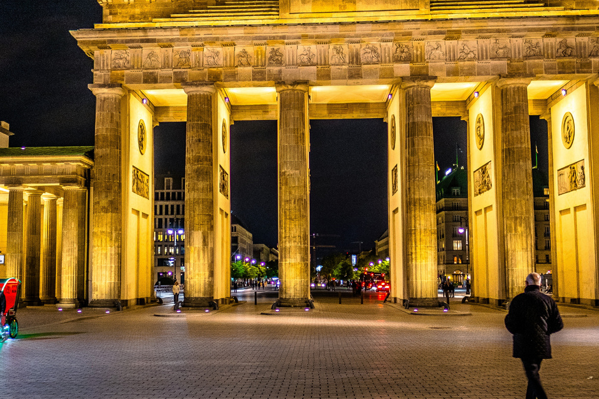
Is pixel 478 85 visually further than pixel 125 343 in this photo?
Yes

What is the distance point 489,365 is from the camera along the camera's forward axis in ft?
48.0

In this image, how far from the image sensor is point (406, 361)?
15.5 m

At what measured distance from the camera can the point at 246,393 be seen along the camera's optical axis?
36.0ft

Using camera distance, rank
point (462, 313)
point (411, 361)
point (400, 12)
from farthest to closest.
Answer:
point (400, 12) → point (462, 313) → point (411, 361)

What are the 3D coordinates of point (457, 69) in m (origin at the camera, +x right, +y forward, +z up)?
(9.01, 39.08, 7.46)

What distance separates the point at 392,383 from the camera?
12.3 m

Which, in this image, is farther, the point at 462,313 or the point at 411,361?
the point at 462,313

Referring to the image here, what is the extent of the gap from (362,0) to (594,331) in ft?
79.6

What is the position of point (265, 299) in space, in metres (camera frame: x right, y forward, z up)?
(-2.96, 57.20, -8.55)

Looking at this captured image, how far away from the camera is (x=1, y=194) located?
47.9 m

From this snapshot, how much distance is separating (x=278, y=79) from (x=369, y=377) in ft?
92.6

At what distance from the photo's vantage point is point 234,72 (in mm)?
39183

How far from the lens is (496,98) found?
39373 millimetres

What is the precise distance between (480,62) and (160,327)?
24263 mm

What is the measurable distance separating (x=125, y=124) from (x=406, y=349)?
2675 centimetres

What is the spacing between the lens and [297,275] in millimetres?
38068

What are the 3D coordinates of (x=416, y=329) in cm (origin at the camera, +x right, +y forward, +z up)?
(429, 2504, -482)

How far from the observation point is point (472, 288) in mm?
45957

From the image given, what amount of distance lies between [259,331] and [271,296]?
130 ft

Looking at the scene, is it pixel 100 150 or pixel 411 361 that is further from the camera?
pixel 100 150

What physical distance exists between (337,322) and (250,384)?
17.0 m

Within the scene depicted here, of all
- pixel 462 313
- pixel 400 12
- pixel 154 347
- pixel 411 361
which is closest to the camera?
pixel 411 361
